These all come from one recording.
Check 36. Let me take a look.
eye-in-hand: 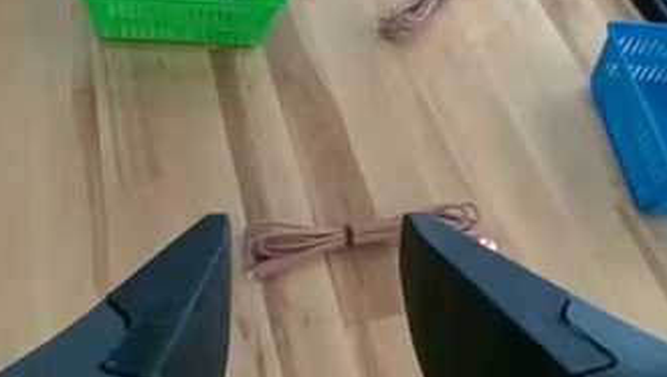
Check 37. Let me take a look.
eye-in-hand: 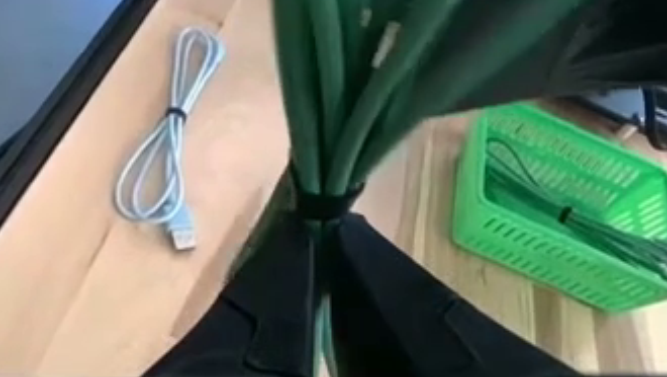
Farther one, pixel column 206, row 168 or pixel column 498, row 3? pixel column 206, row 168
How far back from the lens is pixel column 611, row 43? roughly 0.128 m
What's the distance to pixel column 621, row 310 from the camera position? roughly 0.478 m
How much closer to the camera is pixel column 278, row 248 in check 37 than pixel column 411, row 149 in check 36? 0.399 m
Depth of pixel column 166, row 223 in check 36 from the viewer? roughly 0.417 m
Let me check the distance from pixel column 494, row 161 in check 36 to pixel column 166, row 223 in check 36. roughly 0.244 m
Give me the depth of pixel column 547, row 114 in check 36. roughly 0.536 m
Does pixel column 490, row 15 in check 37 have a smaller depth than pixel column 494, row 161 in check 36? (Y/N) Y
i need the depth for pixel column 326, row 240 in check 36 roughly 0.425 m
